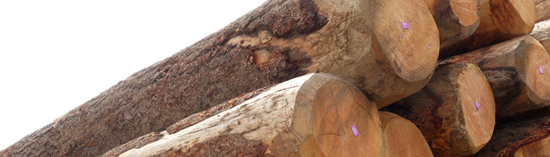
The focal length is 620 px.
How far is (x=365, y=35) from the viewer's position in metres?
2.07

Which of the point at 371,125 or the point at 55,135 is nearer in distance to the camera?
the point at 371,125

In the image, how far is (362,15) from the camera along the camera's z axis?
2.07 metres

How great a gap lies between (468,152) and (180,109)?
1239 mm

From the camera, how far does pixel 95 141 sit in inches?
117

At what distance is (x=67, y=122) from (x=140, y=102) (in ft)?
1.56

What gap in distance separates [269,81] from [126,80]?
0.95 metres

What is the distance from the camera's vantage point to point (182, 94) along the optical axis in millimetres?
2697

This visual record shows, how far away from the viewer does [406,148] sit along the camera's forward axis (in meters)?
2.35

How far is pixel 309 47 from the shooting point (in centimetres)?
223

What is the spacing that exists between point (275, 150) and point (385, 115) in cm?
65

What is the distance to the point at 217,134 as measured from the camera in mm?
1989

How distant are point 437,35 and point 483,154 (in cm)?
81

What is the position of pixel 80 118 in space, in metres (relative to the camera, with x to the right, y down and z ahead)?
(-0.94, 0.19, 3.04)

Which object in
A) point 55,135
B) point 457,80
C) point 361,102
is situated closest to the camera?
point 361,102

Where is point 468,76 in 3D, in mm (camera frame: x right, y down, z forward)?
(821, -7, 2612)

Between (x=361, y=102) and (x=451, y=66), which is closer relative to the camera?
(x=361, y=102)

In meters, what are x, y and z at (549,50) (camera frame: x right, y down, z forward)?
(1.46, -0.15, 3.25)

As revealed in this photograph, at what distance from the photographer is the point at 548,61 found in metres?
3.09

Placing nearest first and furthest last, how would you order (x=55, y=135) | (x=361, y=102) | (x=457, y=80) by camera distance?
(x=361, y=102), (x=457, y=80), (x=55, y=135)

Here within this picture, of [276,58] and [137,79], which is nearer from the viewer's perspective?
[276,58]

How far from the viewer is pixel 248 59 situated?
2448 millimetres

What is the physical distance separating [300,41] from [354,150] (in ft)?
1.64
